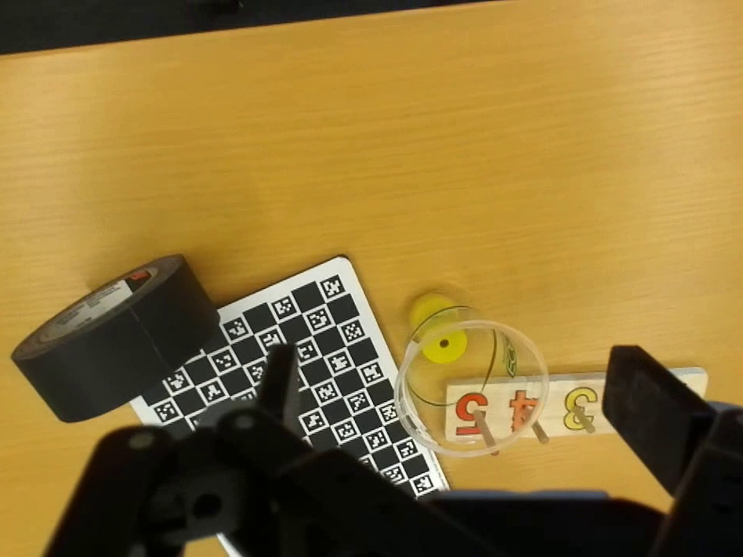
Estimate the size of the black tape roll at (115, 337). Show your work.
Physical size: about 11.3 cm
Edge pixels: (38, 392), (203, 289)
Apparent size = sqrt((203 - 38)^2 + (392 - 289)^2) = 195 px
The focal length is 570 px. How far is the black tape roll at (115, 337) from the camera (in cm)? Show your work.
Distance = focal length * physical size / apparent size = 570 * 11.3 / 195 = 33.0 cm
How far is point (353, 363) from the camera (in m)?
0.455
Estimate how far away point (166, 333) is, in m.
0.339
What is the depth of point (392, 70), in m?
0.387
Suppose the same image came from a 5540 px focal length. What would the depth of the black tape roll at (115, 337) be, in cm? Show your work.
Distance = focal length * physical size / apparent size = 5540 * 11.3 / 195 = 321.0 cm
